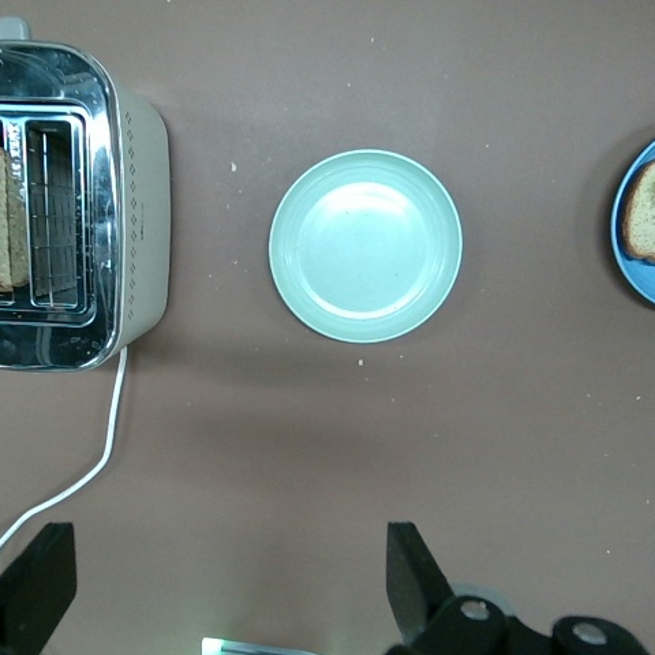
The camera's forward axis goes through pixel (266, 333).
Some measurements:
Please provide the camera-relative position of the toaster as an (x, y, z) triple in millimetres, using the convention x right, y up, z forward.
Answer: (-133, 141, 388)
